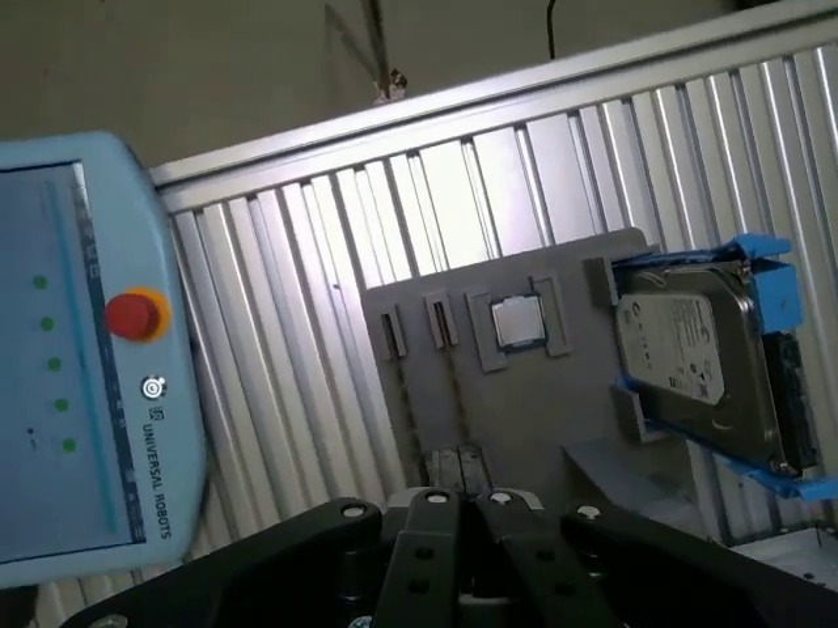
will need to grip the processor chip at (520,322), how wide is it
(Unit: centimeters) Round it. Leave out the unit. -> 3
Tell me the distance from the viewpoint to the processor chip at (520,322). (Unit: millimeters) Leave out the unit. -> 357
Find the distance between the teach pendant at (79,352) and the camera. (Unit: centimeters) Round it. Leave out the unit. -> 34
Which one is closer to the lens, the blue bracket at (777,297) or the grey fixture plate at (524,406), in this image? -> blue bracket
